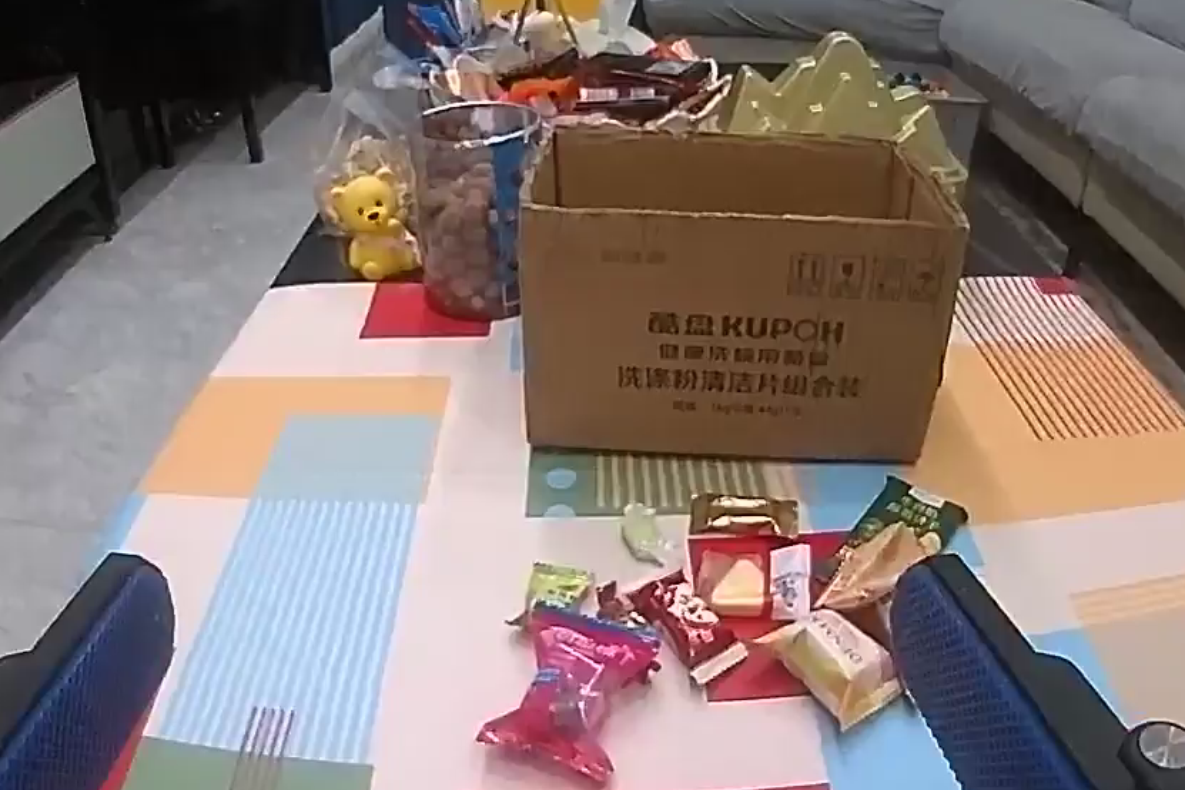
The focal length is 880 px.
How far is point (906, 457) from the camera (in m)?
0.47
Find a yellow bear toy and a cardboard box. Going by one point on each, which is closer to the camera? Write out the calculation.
Yellow bear toy: pixel (371, 208), depth ≈ 69.3 cm
Cardboard box: pixel (720, 291), depth ≈ 43.7 cm
Compare the depths: 43.7 < 69.3
Answer: cardboard box
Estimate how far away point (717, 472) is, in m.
0.49
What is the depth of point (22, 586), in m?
0.94
